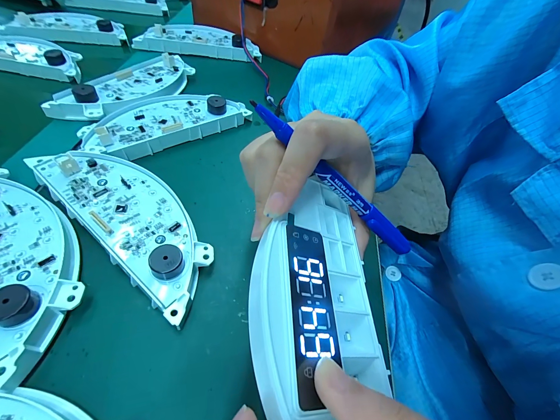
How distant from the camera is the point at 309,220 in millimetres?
144

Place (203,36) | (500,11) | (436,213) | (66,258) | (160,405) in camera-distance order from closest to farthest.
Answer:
(160,405) < (66,258) < (500,11) < (203,36) < (436,213)

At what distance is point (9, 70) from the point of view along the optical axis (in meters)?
0.353

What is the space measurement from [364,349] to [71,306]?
0.173 m

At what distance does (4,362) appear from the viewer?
0.142 m

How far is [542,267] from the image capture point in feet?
0.607

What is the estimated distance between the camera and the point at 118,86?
30.9cm

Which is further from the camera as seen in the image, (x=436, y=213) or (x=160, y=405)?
(x=436, y=213)

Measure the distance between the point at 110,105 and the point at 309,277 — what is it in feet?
0.943

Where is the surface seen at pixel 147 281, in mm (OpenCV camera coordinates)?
(-88, 48, 177)

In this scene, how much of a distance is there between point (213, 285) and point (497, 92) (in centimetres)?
29.4

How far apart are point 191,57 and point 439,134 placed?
14.28 inches

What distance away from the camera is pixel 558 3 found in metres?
0.189

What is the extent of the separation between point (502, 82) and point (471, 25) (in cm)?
5.9

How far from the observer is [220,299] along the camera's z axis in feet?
0.621

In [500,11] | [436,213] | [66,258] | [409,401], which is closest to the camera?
[66,258]

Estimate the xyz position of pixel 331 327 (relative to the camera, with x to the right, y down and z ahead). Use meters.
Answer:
(0.022, 0.051, 0.114)

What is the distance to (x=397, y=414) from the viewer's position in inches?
3.27

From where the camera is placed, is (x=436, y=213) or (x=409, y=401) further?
(x=436, y=213)

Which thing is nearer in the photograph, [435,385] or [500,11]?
[500,11]

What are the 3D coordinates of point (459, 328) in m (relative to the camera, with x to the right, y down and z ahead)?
(0.188, 0.124, 0.278)

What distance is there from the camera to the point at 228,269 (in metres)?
0.204

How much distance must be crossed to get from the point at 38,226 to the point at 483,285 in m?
0.335
